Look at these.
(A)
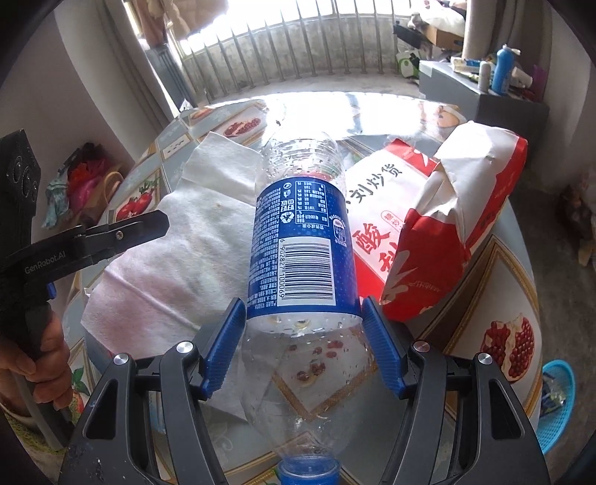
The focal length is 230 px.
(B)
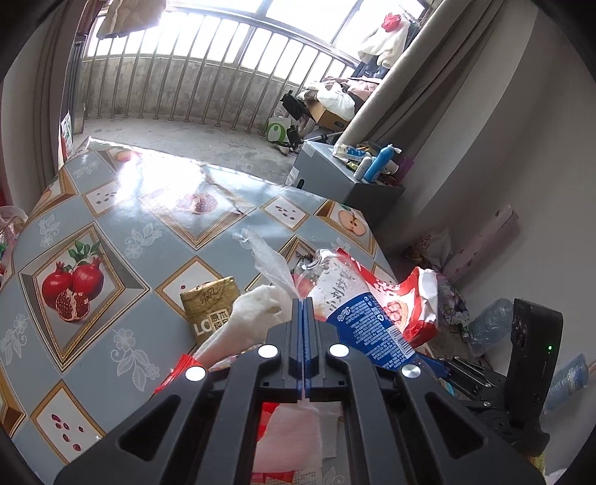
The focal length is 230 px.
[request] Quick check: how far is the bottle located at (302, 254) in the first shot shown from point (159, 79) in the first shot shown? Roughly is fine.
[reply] About 1219 mm
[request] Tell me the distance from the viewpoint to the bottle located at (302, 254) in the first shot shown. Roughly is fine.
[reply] About 104 mm
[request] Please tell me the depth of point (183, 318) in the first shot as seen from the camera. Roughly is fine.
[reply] About 124 mm
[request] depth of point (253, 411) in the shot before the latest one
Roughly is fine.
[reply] About 122 mm
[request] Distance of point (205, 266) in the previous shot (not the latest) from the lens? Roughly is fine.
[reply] About 144 mm
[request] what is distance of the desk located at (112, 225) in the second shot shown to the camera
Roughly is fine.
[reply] About 215 mm
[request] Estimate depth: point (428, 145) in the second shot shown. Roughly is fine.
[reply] About 1105 mm
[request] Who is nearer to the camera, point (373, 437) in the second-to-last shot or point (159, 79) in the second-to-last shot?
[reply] Point (373, 437) in the second-to-last shot
